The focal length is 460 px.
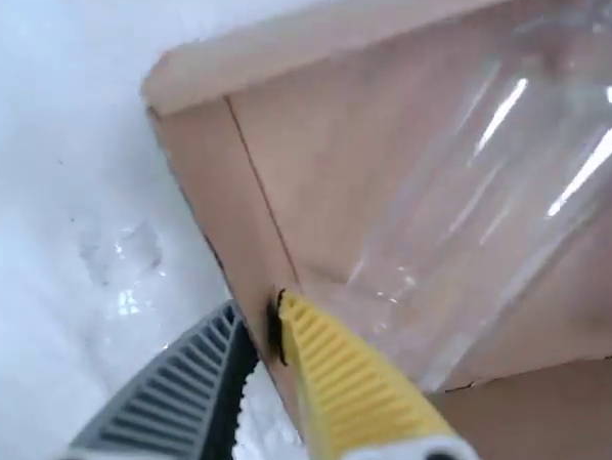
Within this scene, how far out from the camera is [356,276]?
0.155 metres

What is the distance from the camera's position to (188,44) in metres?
0.116

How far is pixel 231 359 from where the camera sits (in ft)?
0.343

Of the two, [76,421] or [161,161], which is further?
[76,421]

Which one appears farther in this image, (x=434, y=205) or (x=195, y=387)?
(x=434, y=205)

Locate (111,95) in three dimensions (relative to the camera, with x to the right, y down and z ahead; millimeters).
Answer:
(-53, -36, 125)

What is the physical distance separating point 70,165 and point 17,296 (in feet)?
0.181

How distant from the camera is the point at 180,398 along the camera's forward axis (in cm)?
9.1

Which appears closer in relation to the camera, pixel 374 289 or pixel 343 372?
pixel 343 372

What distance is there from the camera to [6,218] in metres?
0.141

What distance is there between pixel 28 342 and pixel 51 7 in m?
0.115

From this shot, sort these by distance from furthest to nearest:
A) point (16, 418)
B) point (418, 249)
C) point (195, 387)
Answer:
point (16, 418), point (418, 249), point (195, 387)

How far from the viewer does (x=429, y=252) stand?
0.500 ft

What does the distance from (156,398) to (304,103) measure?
80 mm

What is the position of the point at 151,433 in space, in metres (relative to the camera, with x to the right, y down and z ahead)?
(-0.028, 0.037, 0.082)

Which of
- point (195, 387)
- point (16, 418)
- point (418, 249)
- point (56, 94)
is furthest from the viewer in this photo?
point (16, 418)

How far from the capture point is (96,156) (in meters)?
0.132

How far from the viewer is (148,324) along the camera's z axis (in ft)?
0.534

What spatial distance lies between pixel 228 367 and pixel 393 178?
0.072 m

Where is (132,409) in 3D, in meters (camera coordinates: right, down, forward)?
(-0.033, 0.034, 0.088)

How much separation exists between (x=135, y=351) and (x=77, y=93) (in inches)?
3.65

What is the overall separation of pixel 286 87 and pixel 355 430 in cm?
8.4

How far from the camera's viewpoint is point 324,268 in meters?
0.152
